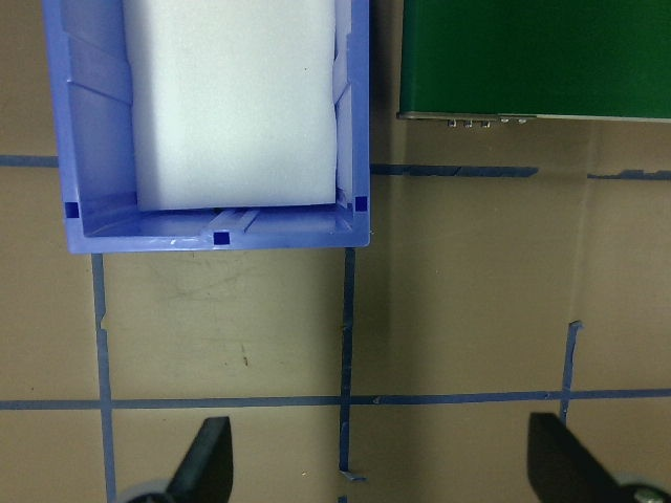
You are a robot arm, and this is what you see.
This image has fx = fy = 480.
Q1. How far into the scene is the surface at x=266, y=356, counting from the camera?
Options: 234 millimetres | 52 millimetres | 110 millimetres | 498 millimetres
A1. 498 millimetres

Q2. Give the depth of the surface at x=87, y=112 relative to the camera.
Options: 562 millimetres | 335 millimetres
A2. 335 millimetres

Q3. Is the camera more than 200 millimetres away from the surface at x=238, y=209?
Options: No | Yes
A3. Yes

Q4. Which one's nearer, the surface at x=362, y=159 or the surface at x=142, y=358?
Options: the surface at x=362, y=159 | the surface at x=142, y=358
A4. the surface at x=362, y=159

